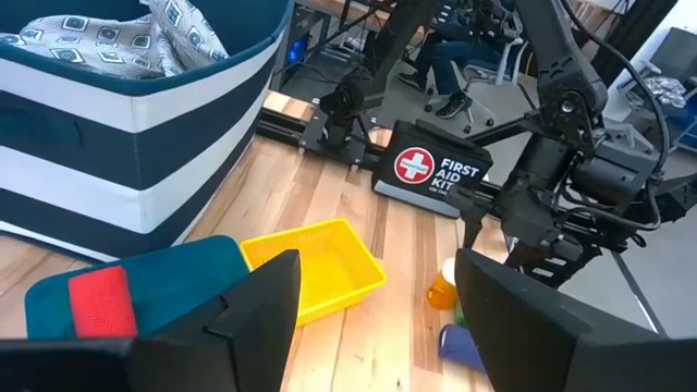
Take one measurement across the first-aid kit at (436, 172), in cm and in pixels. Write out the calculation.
Physical size ~ 16.5 cm
Endpoints: (386, 149), (470, 188)
Apparent size = sqrt((470 - 386)**2 + (188 - 149)**2) = 93 px
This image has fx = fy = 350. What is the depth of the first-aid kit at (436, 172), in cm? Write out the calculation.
Distance from the camera = focal length * physical size / apparent size = 350 * 16.5 / 93 = 62.1 cm
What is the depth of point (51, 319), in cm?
33.2
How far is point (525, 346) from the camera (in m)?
0.072
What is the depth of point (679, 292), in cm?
221.1
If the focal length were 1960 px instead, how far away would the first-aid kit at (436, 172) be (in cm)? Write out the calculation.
Distance from the camera = focal length * physical size / apparent size = 1960 * 16.5 / 93 = 347.7 cm
